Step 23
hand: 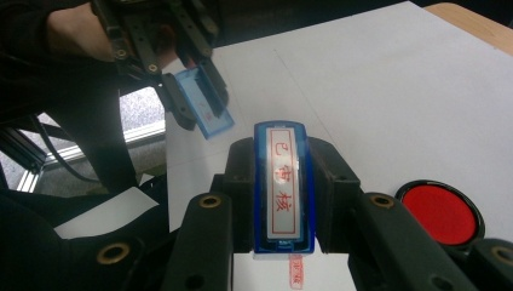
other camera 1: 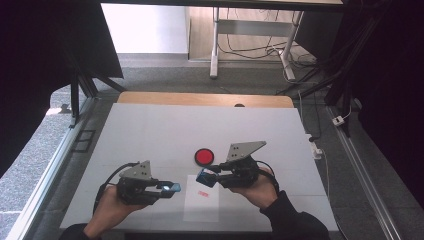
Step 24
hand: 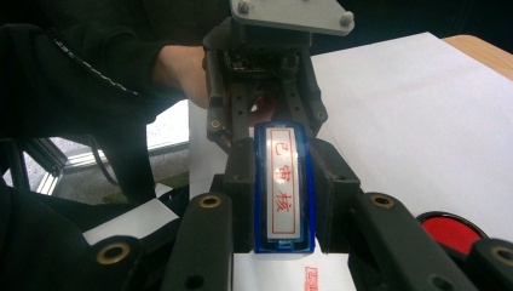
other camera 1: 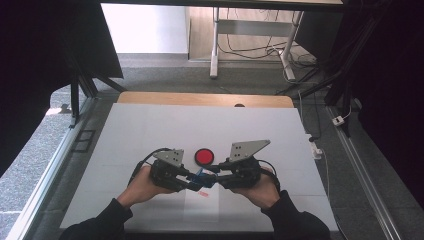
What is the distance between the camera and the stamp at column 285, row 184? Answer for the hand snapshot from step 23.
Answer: 3.2 inches
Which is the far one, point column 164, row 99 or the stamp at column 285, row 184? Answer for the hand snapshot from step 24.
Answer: point column 164, row 99
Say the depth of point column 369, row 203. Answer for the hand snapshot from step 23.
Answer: 2.7 inches
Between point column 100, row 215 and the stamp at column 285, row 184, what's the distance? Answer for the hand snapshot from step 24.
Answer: 14.1 inches
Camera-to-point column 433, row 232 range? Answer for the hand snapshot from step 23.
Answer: 8.6 inches
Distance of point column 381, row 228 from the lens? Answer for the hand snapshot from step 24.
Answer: 2.4 inches
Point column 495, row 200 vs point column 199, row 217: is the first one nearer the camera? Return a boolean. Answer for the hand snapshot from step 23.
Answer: false
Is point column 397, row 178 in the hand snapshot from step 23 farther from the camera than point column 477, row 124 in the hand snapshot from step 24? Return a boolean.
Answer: false
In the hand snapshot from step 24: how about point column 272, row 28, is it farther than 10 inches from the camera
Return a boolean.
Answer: false
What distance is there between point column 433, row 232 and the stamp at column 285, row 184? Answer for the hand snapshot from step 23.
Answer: 8.1 inches
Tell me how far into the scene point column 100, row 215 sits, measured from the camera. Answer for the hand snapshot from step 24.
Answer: 13.9 inches
